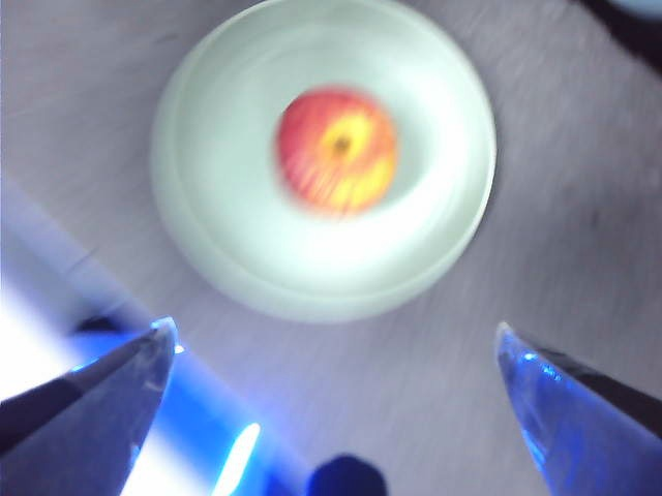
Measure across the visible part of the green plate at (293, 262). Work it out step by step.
Actual size ≈ 22.0 cm
Edge pixels: (152, 160), (493, 160)
Size in the image = 493 − 152 = 341 px
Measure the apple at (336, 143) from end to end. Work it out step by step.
Actual size ≈ 6.5 cm
Edge pixels: (336, 87), (336, 212)
Size in the image = 212 − 87 = 125 px
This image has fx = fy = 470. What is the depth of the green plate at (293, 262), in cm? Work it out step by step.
Distance from the camera = focal length × actual size ÷ size in the image = 470 × 22.0 ÷ 341 = 30.3 cm
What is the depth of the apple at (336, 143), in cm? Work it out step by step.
Distance from the camera = focal length × actual size ÷ size in the image = 470 × 6.5 ÷ 125 = 24.4 cm
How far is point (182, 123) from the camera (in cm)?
31.2
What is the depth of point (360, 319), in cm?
30.5
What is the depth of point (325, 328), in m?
0.306
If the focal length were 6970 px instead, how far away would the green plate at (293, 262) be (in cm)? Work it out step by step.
Distance from the camera = focal length × actual size ÷ size in the image = 6970 × 22.0 ÷ 341 = 449.7 cm
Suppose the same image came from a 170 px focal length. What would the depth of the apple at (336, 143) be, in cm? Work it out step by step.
Distance from the camera = focal length × actual size ÷ size in the image = 170 × 6.5 ÷ 125 = 8.8 cm
